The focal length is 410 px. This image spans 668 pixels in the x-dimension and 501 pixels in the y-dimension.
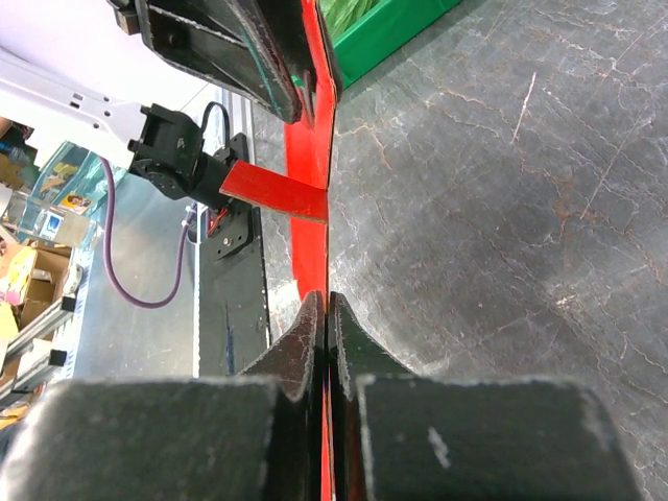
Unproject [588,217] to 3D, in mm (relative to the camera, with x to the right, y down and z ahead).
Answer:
(178, -23, 281)

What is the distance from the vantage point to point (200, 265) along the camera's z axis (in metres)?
0.56

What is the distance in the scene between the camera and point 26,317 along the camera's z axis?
6.940 ft

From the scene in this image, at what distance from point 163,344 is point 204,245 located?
14.6 centimetres

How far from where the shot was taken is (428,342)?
323 mm

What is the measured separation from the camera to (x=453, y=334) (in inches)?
12.32

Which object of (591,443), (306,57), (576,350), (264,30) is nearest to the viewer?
(591,443)

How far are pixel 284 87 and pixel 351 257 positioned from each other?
0.24 meters

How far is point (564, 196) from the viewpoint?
297 mm

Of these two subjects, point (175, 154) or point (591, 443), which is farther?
point (175, 154)

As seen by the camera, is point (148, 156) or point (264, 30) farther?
point (148, 156)

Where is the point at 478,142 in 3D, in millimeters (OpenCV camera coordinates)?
(129, -96, 358)

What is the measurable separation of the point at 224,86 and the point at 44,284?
9.868ft

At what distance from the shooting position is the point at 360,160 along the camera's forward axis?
44.2 centimetres

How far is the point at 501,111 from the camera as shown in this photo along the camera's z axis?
0.35 m

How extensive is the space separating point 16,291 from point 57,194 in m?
2.00

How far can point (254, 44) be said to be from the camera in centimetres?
16.9

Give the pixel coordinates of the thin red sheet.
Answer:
[311,157]
